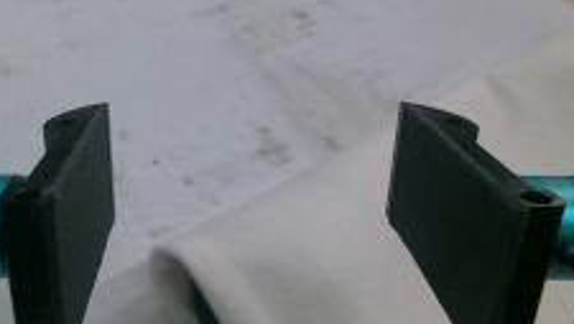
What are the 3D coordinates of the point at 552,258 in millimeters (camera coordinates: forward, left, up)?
(85, -37, -14)

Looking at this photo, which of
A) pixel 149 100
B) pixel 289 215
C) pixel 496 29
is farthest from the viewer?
pixel 496 29

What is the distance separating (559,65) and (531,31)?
6.1 cm

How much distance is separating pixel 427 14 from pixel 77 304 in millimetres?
357

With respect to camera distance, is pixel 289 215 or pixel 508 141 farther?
pixel 508 141

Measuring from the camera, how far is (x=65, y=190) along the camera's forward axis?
0.252 feet

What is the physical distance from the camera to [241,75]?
25.7cm

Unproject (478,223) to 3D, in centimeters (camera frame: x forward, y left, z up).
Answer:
(8.7, -2.8, -0.9)

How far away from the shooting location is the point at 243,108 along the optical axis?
241 millimetres

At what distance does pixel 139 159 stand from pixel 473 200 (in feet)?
0.44

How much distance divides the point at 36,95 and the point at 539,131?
0.857 ft

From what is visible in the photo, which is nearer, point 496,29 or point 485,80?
point 485,80

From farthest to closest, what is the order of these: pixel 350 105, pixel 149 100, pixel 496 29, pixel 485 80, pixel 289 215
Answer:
pixel 496 29 → pixel 485 80 → pixel 350 105 → pixel 149 100 → pixel 289 215

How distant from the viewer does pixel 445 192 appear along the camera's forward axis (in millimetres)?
96

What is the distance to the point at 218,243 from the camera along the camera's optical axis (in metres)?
0.17

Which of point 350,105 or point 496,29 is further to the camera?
point 496,29

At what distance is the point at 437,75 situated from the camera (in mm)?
332

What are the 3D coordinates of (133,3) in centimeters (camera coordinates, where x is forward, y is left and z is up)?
(26.3, 7.6, 7.8)

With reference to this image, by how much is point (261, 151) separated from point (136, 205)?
62mm

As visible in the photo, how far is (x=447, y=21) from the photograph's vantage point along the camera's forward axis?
0.40m

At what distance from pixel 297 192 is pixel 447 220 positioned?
0.12m

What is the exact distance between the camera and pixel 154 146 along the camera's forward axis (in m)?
0.20

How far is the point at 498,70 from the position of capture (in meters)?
0.36
